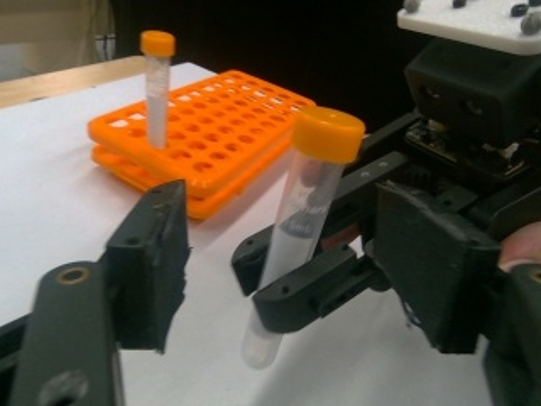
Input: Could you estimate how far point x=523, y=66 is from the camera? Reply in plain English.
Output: In camera coordinates, point x=523, y=66 has a depth of 0.122 meters.
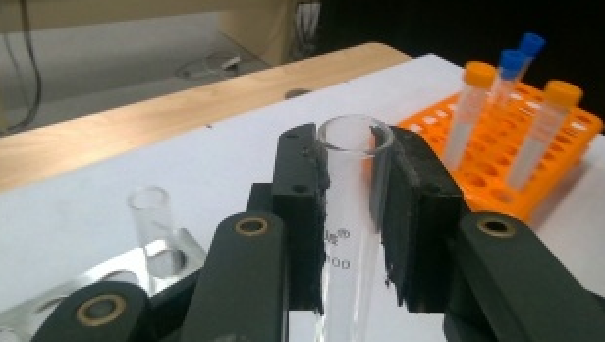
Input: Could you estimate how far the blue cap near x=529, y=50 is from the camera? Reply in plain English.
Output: In camera coordinates, the blue cap near x=529, y=50 has a depth of 0.352 meters.
